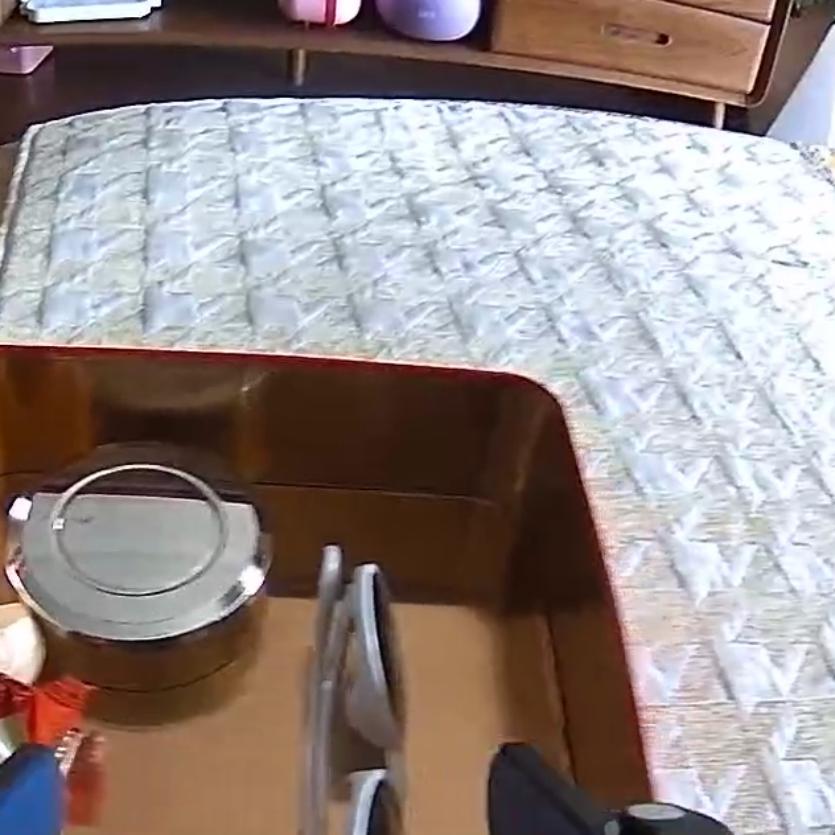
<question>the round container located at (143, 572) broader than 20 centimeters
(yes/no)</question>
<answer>No.</answer>
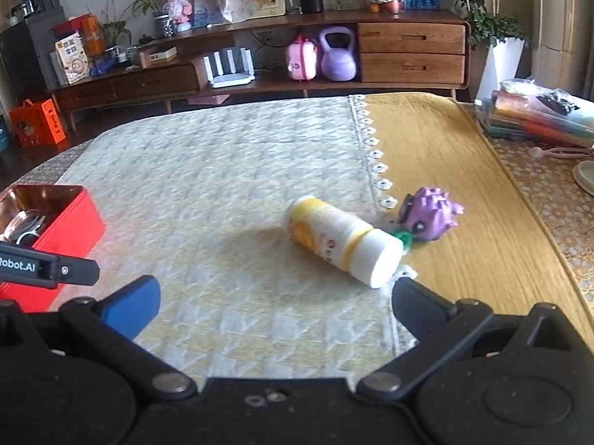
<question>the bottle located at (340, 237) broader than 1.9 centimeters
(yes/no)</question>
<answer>Yes.</answer>
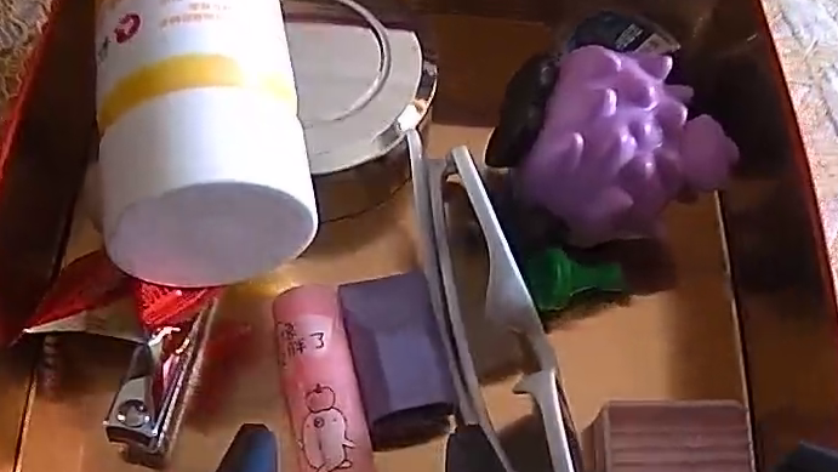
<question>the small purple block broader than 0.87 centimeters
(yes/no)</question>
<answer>Yes.</answer>
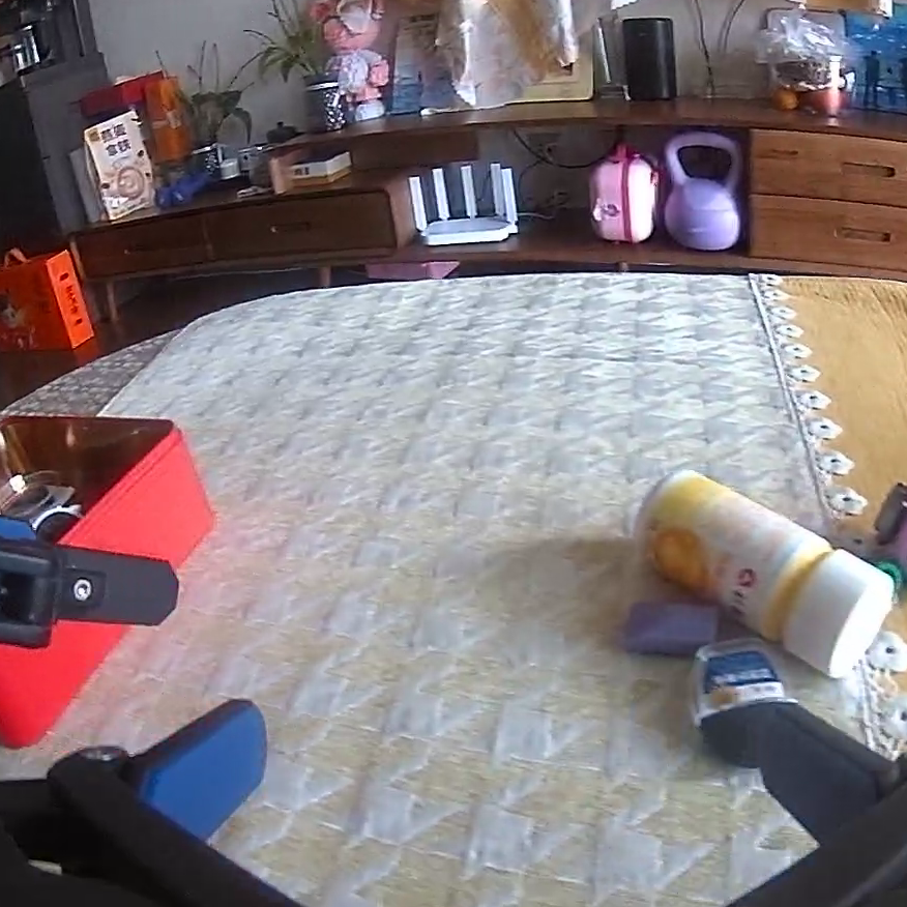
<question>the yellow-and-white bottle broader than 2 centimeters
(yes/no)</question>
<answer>Yes.</answer>
